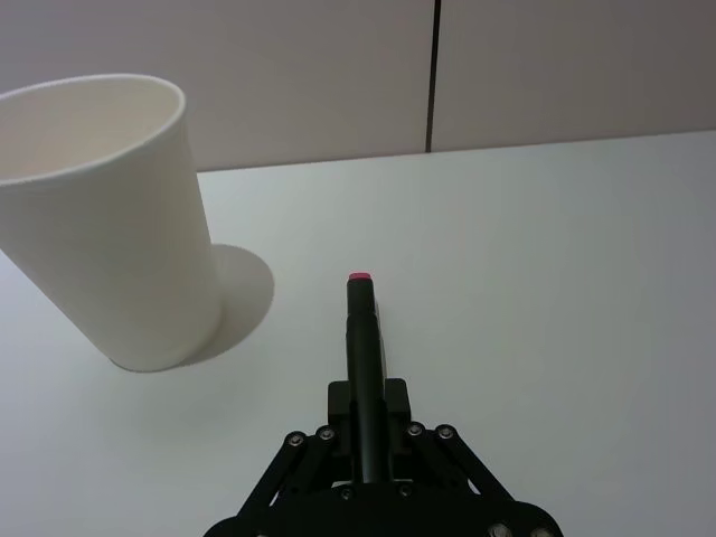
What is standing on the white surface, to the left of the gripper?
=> A plain white cup is standing on the white surface to the left of the gripper.
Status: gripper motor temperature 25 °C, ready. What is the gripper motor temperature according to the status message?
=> 25 °C
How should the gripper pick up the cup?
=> Gently, without squeezing its sides hard.
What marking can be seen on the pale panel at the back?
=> A thin, dark, nearly vertical line divides the panel.
whether the spot at 360,329 is farther from the viewer than pixel 346,203
=> nope
